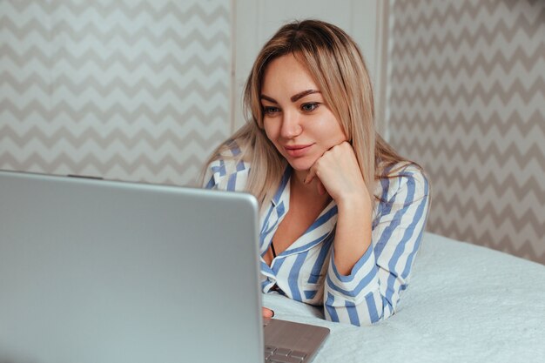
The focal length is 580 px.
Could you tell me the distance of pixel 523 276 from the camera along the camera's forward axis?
46.6 inches

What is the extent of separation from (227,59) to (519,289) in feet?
7.64

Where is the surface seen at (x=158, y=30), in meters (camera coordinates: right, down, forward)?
(-0.61, -0.80, 3.09)

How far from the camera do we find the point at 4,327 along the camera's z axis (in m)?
0.69

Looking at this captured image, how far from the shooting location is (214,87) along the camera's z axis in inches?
125

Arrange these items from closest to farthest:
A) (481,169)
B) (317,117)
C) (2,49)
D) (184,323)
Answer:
(184,323) → (317,117) → (481,169) → (2,49)

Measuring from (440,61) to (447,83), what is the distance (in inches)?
4.7

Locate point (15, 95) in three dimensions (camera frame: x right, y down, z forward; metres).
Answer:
(-1.32, -0.44, 2.99)

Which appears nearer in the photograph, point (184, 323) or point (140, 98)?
point (184, 323)

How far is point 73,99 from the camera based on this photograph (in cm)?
304

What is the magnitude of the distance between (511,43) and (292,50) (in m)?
1.39

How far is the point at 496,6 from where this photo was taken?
7.57 ft

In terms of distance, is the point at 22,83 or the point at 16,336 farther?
the point at 22,83

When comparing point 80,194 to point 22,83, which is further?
point 22,83

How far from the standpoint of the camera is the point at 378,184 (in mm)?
1270

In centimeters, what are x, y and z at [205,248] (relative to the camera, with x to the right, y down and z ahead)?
(-7, 7, 57)

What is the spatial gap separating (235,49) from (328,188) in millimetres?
2170

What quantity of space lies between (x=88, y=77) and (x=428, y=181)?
2.25 meters

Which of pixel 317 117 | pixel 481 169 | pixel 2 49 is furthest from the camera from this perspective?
pixel 2 49

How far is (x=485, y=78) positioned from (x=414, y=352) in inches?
71.6

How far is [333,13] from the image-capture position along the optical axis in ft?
10.3

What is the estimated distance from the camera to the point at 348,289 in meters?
1.04

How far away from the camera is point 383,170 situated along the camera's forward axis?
129cm
